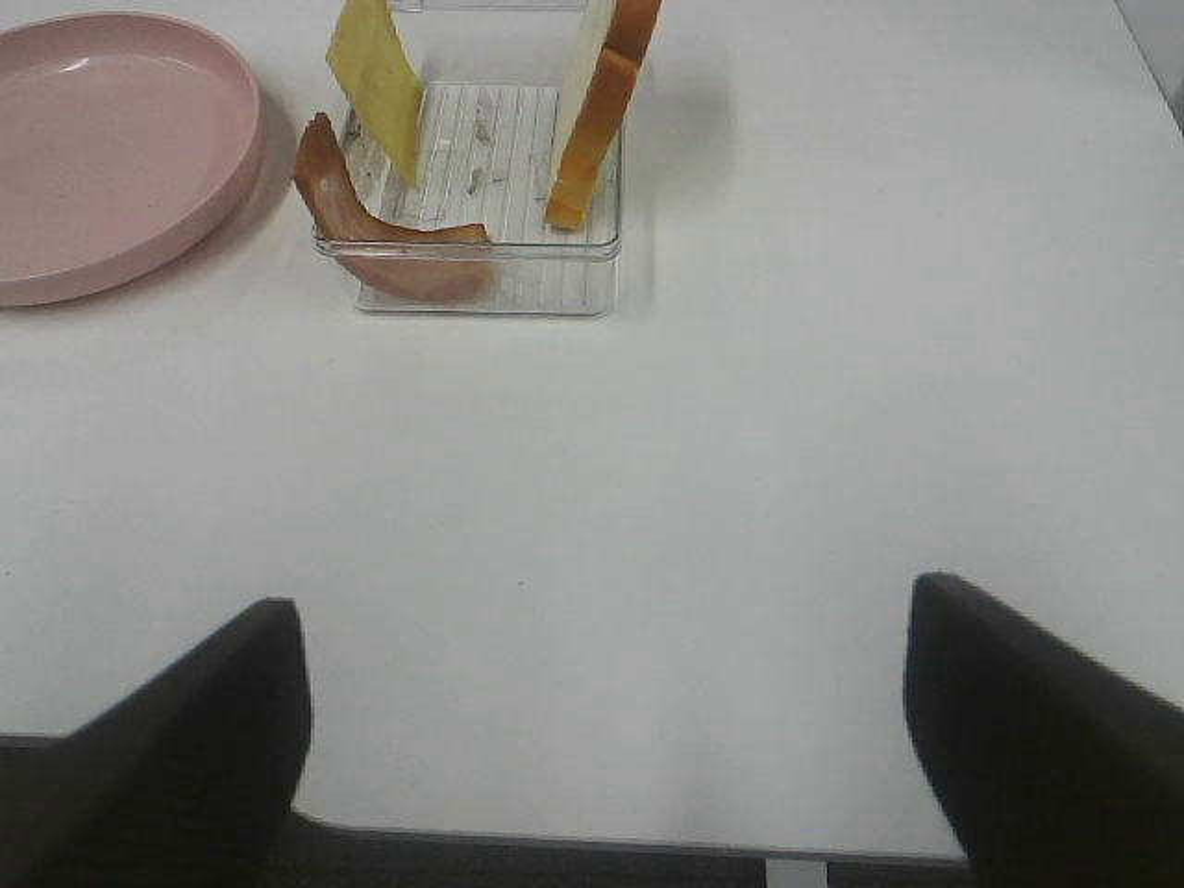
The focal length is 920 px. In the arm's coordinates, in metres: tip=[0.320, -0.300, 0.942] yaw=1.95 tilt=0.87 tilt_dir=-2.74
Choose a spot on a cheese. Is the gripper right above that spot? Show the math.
Cheese: pixel (376, 74)
Spot straight below the gripper: (588, 817)
Gap right in the image: about -0.105 m
Gap up in the image: about 0.339 m
Image right, in the arm's axes = (cos(yaw), sin(yaw)) = (cos(1.95), sin(1.95)) = (-0.370, 0.929)
Image up, in the arm's axes = (-sin(yaw), cos(yaw)) = (-0.929, -0.370)
Move = gap right * image right + gap up * image up = -0.105 * (-0.370, 0.929) + 0.339 * (-0.929, -0.370) = (-0.276, -0.223) m
New position = tip + move = (0.320, -0.300) + (-0.276, -0.223) = (0.044, -0.523) m
Length of the move = sqrt((-0.276)^2 + (-0.223)^2) = 0.355 m
Lined up (within 0.02 m)? 0.355 >= 0.02, so no
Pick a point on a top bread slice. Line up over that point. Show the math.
Top bread slice: pixel (605, 82)
Spot straight below the gripper: (588, 817)
Gap right in the image: about 0.007 m
Gap up in the image: about 0.278 m
Image right, in the arm's axes = (cos(yaw), sin(yaw)) = (cos(1.95), sin(1.95)) = (-0.370, 0.929)
Image up, in the arm's axes = (-sin(yaw), cos(yaw)) = (-0.929, -0.370)
Move = gap right * image right + gap up * image up = 0.007 * (-0.370, 0.929) + 0.278 * (-0.929, -0.370) = (-0.261, -0.096) m
New position = tip + move = (0.320, -0.300) + (-0.261, -0.096) = (0.059, -0.396) m
Length of the move = sqrt((-0.261)^2 + (-0.096)^2) = 0.278 m
Already lined up (within 0.02 m)? 0.278 >= 0.02, so no
